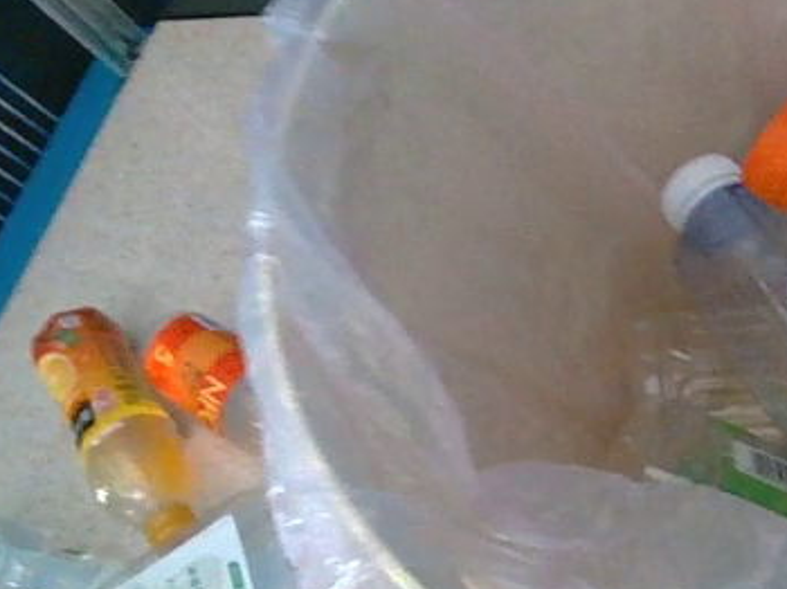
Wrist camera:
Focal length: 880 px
- Which is nearer to us in this shot, the bottle at (124,435) or the thin plastic liner at (561,3)?
- The thin plastic liner
- Give your best guess for how wide the bottle at (124,435) is.
- About 0.055m
- Please give distance of the bottle at (124,435) from the thin plastic liner at (561,3).
- About 0.400m
